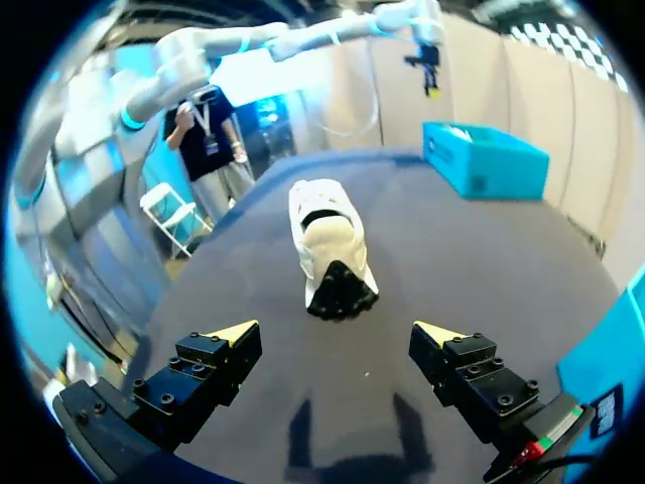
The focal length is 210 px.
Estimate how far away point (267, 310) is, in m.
0.276
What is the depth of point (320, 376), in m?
0.196
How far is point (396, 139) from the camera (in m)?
1.709
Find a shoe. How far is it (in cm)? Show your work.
Location: (341, 287)
Opposite edges: (298, 253), (364, 241)
Apparent size = sqrt((364 - 298)^2 + (253 - 241)^2) = 67 px
Real size ≈ 7.1 cm
Depth = focal length * real size / apparent size = 210 * 7.1 / 67 = 22.3 cm
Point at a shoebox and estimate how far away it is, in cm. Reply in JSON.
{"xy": [485, 161], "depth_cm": 36.4}
